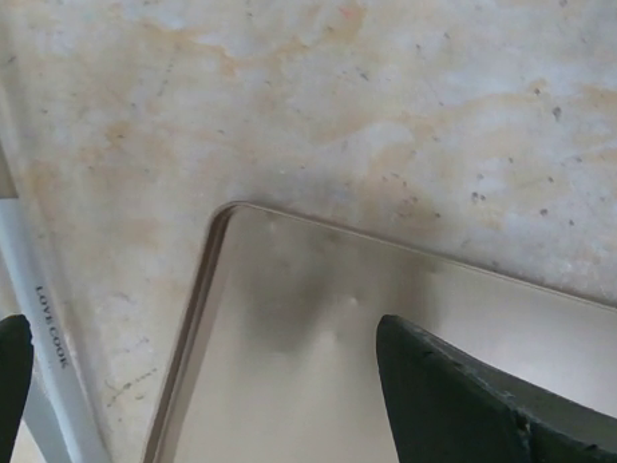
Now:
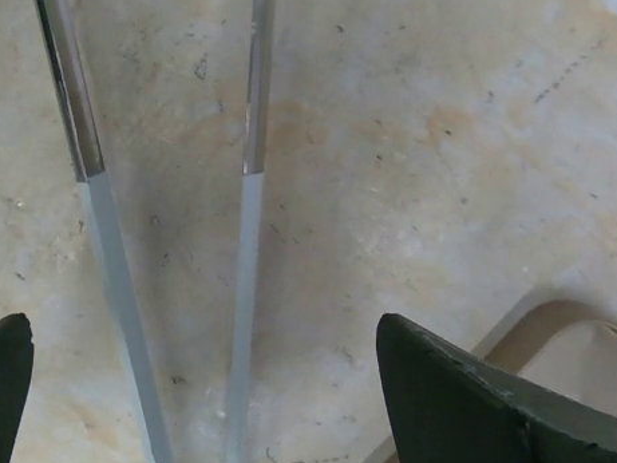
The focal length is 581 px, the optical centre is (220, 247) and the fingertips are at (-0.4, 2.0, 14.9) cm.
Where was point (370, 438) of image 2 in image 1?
[162, 350]
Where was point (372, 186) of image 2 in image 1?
[95, 186]
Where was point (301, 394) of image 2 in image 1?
[110, 333]
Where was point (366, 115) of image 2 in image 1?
[75, 149]
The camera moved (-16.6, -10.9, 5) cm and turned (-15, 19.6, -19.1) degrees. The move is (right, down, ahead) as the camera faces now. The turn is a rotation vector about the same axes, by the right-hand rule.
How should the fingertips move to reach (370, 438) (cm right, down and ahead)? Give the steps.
In image 1: (162, 350)
Lens distortion: small
Corrected for the turn = (162, 350) rotated by (15, -19.6, 19.1) degrees = (-59, 138)
Disparity in x = -59 − 370 = -429 px
Pixels from centre = -59 − 220 = -279 px
Depth = (focal length × move right − pixels from centre × move ahead) ÷ disparity = (581 × (-16.6) − (-279) × 5) ÷ (-429) = (-9644.6 − (-1395)) ÷ (-429) = -8249.6 ÷ (-429) = 19.2 cm
Right of the camera = (x − centre x) × depth ÷ focal length = (370 − 220) × 19.2 ÷ 581 = 5.0 cm
Down from the camera = (y − centre y) × depth ÷ focal length = (438 − 247) × 19.2 ÷ 581 = 6.3 cm
Offset = (right, down, depth) − fingertips = (5.0, 6.3, 19.2) − (-0.4, 2.0, 14.9) = (5.4, 4.3, 4.3) cm
If I closed now, would that point be between the fingertips? no
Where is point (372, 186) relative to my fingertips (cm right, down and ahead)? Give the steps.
In image 1: (95, 186)
Lens distortion: small
Corrected for the turn = (95, 186) rotated by (15, -19.6, 19.1) degrees = (-93, -82)
Disparity in x = -93 − 372 = -465 px
Pixels from centre = -93 − 220 = -313 px
Depth = (focal length × move right − pixels from centre × move ahead) ÷ disparity = (581 × (-16.6) − (-313) × 5) ÷ (-465) = (-9644.6 − (-1565)) ÷ (-465) = -8079.6 ÷ (-465) = 17.4 cm
Right of the camera = (x − centre x) × depth ÷ focal length = (372 − 220) × 17.4 ÷ 581 = 4.6 cm
Down from the camera = (y − centre y) × depth ÷ focal length = (186 − 247) × 17.4 ÷ 581 = -1.8 cm
Offset = (right, down, depth) − fingertips = (4.6, -1.8, 17.4) − (-0.4, 2.0, 14.9) = (5.0, -3.8, 2.5) cm
If I closed now, would that point be between the fingertips? no
